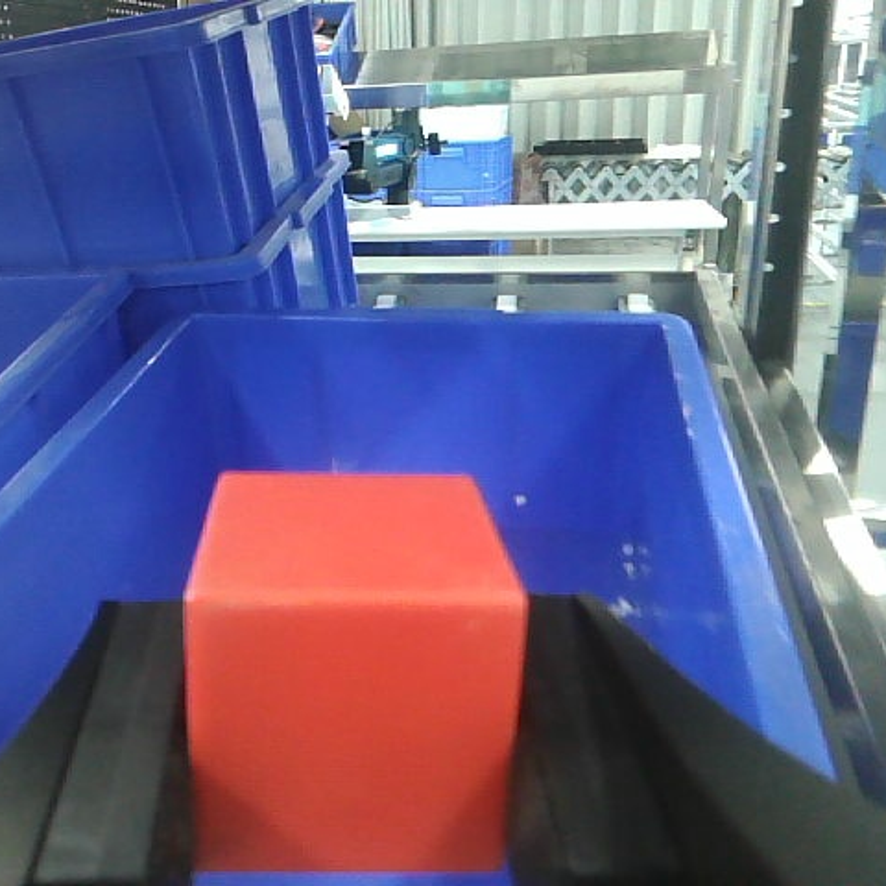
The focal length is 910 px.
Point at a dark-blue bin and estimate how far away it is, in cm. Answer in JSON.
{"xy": [584, 419], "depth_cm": 63.1}
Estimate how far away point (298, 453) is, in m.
0.69
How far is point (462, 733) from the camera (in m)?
0.10
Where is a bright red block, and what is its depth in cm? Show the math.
Pixel: (357, 600)
Endpoints: (187, 672), (519, 672)
Size in pixels = 519 − 187 = 332 px
Actual size ≈ 3.4 cm
Depth = focal length × actual size / size in pixels = 910 × 3.4 / 332 = 9.3 cm
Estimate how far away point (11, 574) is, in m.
0.44
